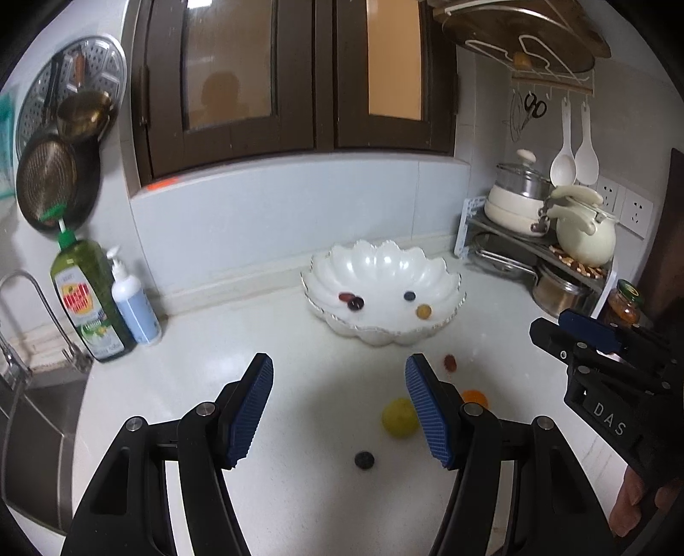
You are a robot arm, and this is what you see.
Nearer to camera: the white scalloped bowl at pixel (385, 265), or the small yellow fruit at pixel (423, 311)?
small yellow fruit
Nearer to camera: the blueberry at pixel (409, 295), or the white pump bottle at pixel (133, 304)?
white pump bottle
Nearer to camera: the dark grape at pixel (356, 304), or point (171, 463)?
point (171, 463)
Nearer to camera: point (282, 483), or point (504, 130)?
point (282, 483)
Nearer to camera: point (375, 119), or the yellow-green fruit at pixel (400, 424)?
yellow-green fruit at pixel (400, 424)
